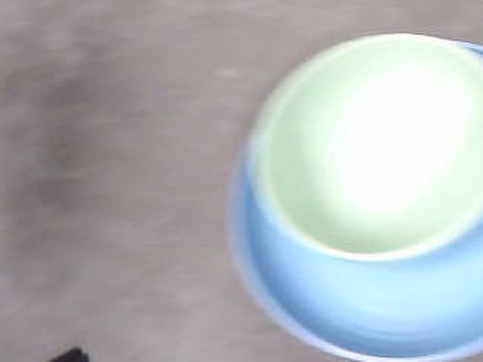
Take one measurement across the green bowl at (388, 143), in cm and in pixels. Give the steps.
Real size ≈ 13.0 cm
Edge pixels: (378, 35), (394, 257)
Apparent size = √((394 - 378)² + (257 - 35)²) = 223 px
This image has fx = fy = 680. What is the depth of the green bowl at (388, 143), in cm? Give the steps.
Depth = focal length · real size / apparent size = 680 · 13.0 / 223 = 39.6 cm
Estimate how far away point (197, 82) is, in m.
0.477
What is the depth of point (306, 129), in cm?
41.0
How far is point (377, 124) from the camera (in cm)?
42.8
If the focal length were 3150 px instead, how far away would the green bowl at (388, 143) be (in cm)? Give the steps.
Depth = focal length · real size / apparent size = 3150 · 13.0 / 223 = 183.6 cm
